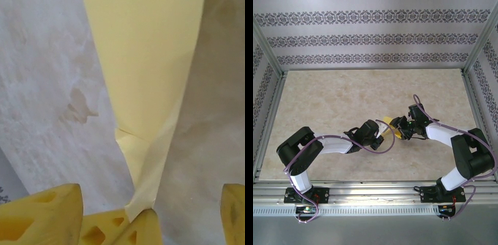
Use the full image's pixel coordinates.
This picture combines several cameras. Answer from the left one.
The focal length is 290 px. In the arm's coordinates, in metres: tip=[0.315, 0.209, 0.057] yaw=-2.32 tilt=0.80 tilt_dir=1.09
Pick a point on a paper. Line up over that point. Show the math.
Paper: at (150, 35)
Going straight down, the gripper lands at: (231, 125)
Error right in the image ≈ -0.043 m
Error up in the image ≈ 0.027 m
Image right, in the arm's axes = (cos(yaw), sin(yaw)) = (cos(-2.32), sin(-2.32)) = (-0.681, -0.732)
Image up, in the arm's axes = (-sin(yaw), cos(yaw)) = (0.732, -0.681)
Move = error right · image right + error up · image up = -0.043 · (-0.681, -0.732) + 0.027 · (0.732, -0.681) = (0.049, 0.013) m
Goal = tip + move = (0.315, 0.209) + (0.049, 0.013) = (0.364, 0.222) m
Distance to move = √(0.049² + 0.013²) = 0.051 m
Lined up before moving (within 0.02 m)? 0.051 ≥ 0.02, so no
